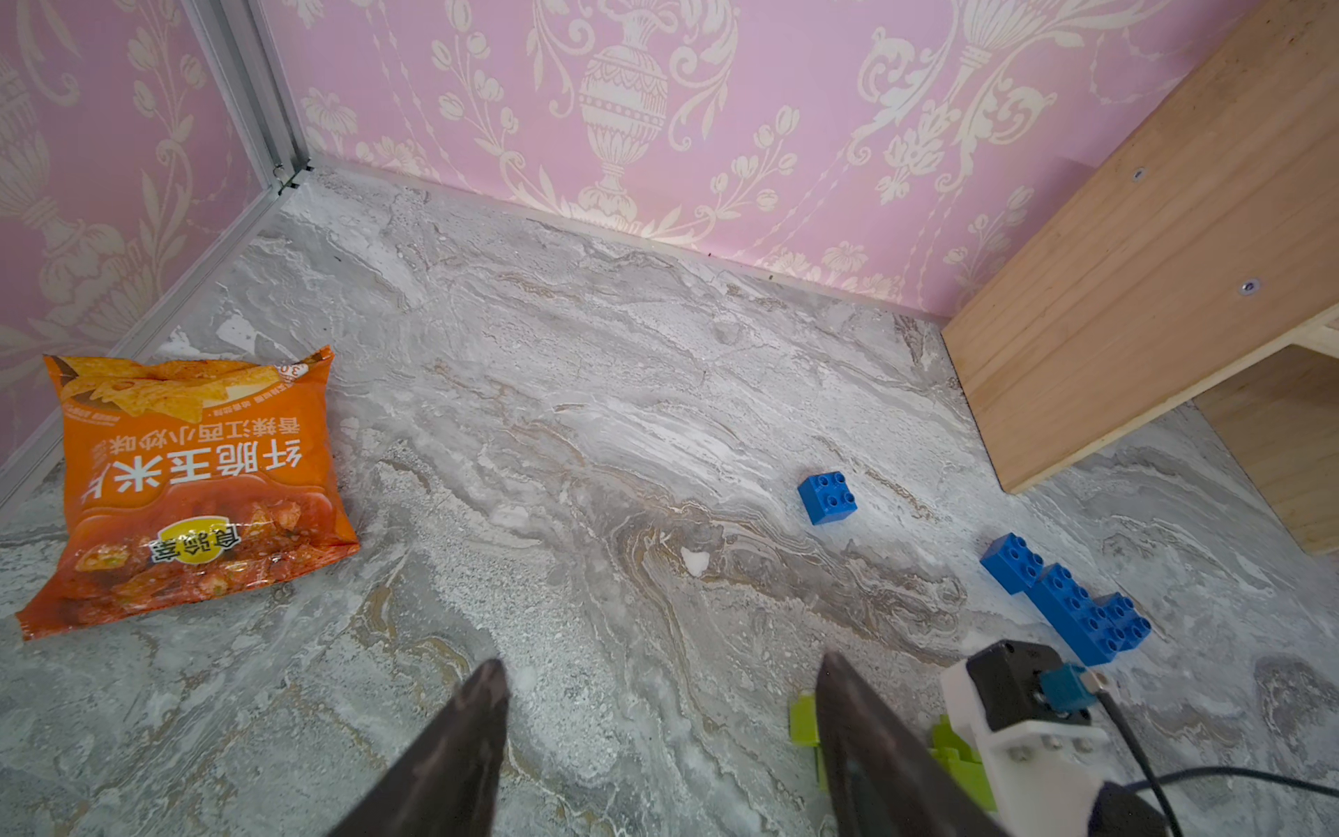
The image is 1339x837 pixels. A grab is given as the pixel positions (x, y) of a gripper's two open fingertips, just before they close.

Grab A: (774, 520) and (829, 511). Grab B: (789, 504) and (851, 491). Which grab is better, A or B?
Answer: B

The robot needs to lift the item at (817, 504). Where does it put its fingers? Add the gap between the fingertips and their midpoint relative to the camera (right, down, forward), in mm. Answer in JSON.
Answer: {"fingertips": [[812, 547], [826, 462]], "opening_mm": 79, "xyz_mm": [125, 68, 377]}

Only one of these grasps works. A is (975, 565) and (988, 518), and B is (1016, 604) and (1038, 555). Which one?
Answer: B

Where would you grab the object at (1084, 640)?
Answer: [[1031, 624], [1045, 549]]

